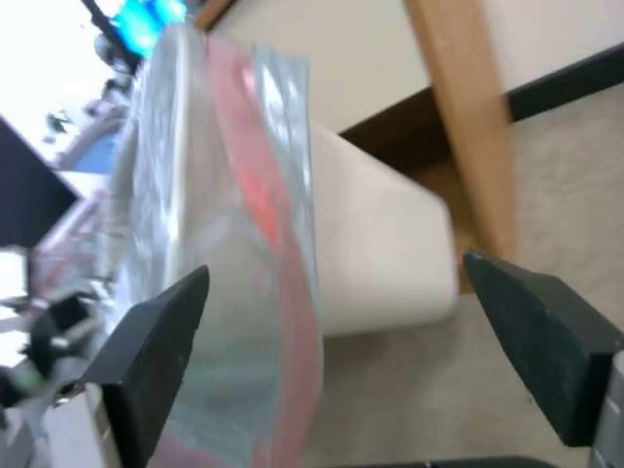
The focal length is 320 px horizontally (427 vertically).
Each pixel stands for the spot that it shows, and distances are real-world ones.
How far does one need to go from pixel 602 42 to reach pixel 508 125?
165 mm

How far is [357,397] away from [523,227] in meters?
0.330

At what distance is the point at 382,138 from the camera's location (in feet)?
2.472

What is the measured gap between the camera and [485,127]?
1.501 feet

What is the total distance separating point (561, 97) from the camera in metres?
0.567

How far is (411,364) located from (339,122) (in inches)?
11.62

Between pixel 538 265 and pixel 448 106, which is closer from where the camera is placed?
pixel 448 106

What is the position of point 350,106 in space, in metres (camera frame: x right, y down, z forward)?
(0.046, -0.115, 0.379)

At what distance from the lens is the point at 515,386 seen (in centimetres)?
38.7

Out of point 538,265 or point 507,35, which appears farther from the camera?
point 507,35

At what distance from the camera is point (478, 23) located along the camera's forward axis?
1.703 ft

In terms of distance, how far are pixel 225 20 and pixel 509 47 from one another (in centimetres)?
54.3

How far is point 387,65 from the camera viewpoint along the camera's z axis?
338 mm

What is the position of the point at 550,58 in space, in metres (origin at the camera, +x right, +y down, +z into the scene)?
(0.437, -0.243, 0.574)

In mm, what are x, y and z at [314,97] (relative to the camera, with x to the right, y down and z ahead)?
(3, -125, 384)

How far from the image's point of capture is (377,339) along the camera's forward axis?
54.8 centimetres

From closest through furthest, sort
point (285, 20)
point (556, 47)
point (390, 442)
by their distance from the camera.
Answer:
point (285, 20) → point (390, 442) → point (556, 47)

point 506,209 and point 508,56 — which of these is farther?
point 508,56

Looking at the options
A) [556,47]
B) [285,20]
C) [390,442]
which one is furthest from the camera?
[556,47]

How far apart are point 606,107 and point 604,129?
43mm

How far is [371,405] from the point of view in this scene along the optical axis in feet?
1.613

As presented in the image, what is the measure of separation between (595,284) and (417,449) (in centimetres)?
27.4

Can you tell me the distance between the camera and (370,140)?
0.771 m
